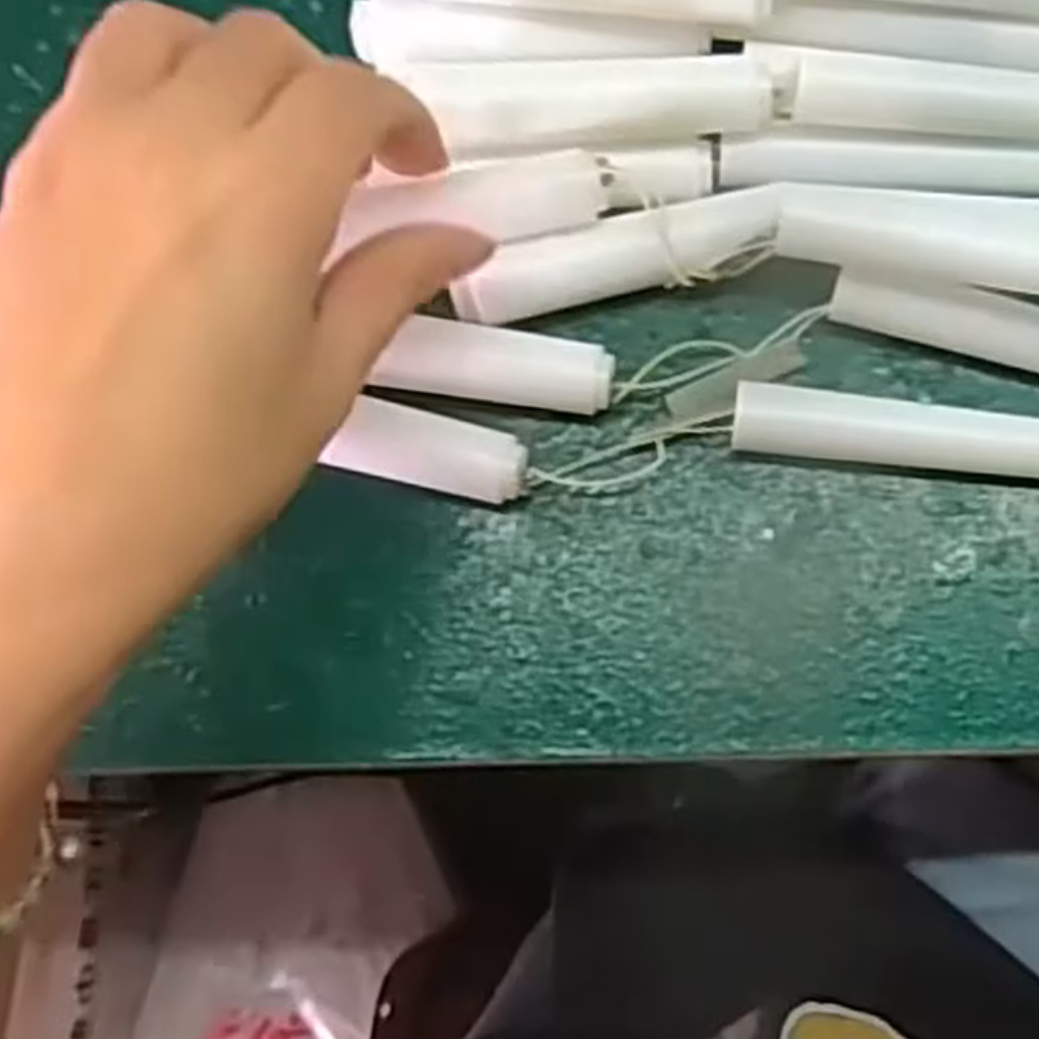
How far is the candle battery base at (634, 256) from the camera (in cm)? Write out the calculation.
Opposite edges: (450, 298), (777, 221)
True span ~ 8.1 cm
Apparent span = sqrt((777 - 450)**2 + (298 - 221)**2) = 336 px
Focal length ~ 1240 px
Depth = focal length * true span / apparent span = 1240 * 8.1 / 336 = 29.9 cm
